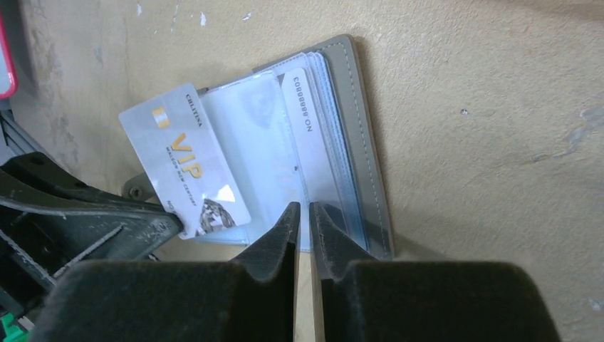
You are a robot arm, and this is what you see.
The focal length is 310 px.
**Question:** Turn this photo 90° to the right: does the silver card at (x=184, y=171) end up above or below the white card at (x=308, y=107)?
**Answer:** Above

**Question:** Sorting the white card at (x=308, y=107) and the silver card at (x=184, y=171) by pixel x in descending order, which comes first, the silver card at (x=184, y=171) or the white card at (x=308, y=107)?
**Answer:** The white card

